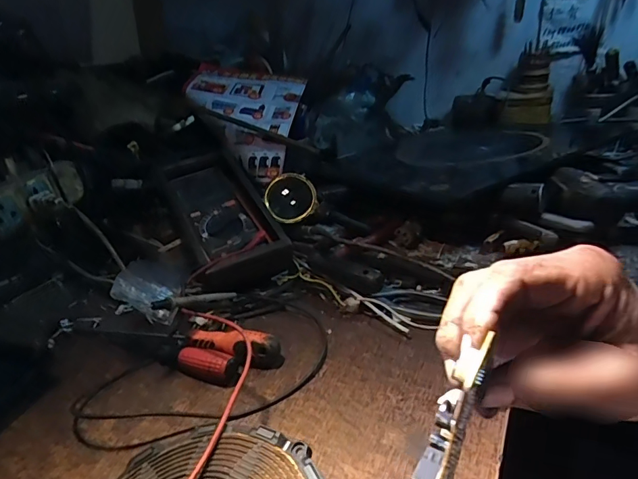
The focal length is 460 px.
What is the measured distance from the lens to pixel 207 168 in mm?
629

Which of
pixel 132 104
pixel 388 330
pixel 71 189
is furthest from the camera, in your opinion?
pixel 132 104

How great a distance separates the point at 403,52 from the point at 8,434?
0.973 meters

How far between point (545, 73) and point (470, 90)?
0.169 metres

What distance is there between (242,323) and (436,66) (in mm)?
757

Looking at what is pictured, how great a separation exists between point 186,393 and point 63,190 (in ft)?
1.076

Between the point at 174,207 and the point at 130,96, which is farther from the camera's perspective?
the point at 130,96

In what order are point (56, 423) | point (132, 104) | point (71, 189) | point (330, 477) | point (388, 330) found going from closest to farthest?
point (330, 477), point (56, 423), point (388, 330), point (71, 189), point (132, 104)

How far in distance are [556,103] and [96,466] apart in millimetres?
899

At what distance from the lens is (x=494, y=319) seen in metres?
0.205

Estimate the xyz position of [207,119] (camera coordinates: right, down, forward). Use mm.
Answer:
(-187, -202, 768)

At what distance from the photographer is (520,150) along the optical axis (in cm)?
64.6

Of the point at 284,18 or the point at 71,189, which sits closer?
the point at 71,189

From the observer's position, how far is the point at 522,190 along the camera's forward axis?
20.89 inches

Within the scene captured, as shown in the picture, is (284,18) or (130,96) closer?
(130,96)

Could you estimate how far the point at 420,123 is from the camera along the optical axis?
101.5 cm

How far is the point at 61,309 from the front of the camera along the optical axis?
1.735 ft

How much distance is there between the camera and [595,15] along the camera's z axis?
0.788 meters

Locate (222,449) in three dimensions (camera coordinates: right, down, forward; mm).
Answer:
(-60, 131, 282)

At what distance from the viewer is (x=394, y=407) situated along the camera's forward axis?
373 mm

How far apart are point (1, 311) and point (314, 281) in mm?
368

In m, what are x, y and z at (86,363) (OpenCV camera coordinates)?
(-0.225, 0.120, 0.435)

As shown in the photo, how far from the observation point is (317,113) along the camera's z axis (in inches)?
32.37
